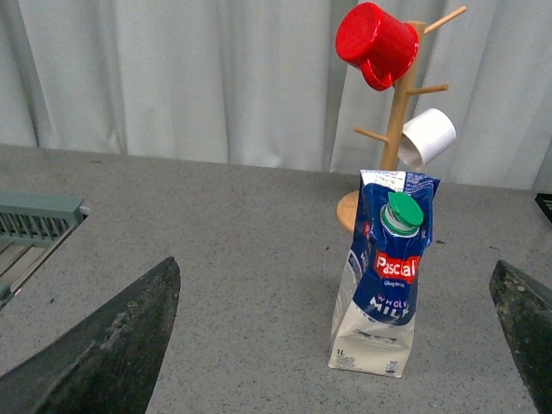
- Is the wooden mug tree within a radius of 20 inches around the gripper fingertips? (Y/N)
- Y
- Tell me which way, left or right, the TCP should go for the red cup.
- right
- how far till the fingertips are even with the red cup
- approx. 13.8 inches
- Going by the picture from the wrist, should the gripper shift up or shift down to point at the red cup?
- up
